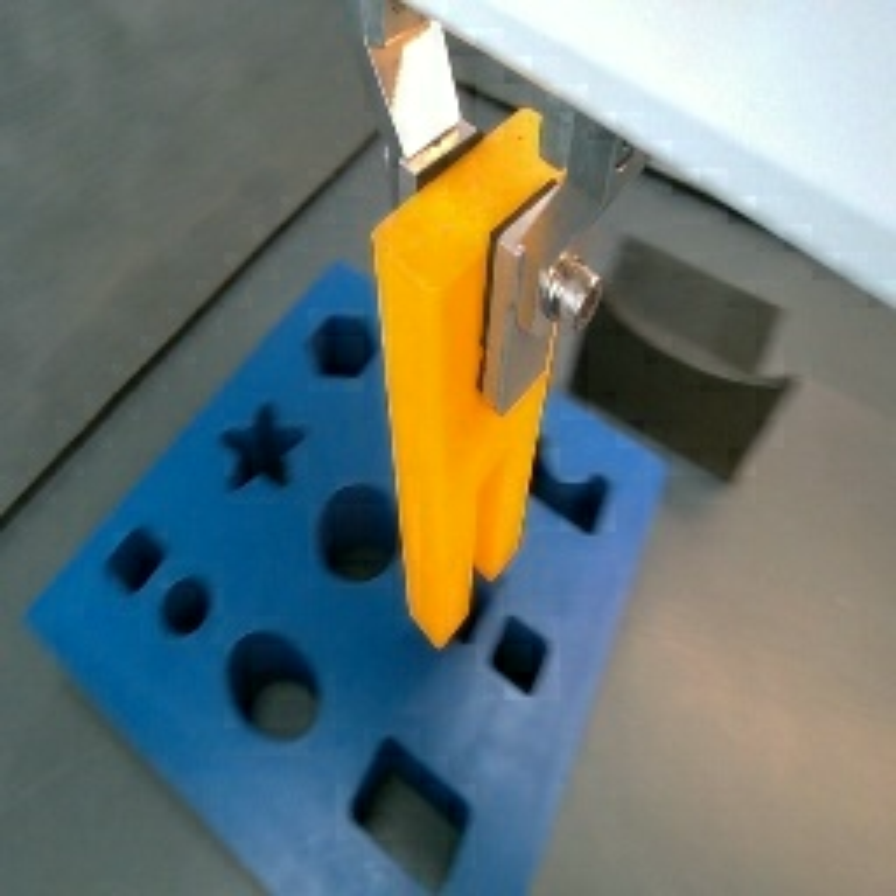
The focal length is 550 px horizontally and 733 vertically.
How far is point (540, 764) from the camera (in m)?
0.226
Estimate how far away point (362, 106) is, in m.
0.504
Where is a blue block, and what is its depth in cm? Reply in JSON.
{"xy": [239, 621], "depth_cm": 24.7}
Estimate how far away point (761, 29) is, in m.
0.065
